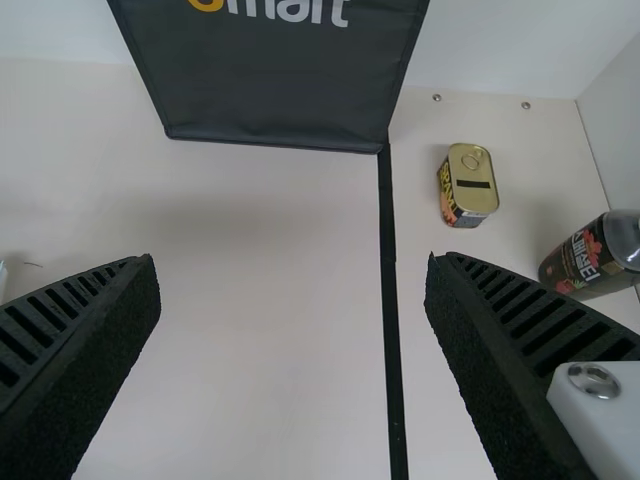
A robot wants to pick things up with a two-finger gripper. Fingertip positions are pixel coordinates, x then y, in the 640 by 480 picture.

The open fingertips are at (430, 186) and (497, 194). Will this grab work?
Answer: Yes

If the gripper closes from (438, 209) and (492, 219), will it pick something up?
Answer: Yes

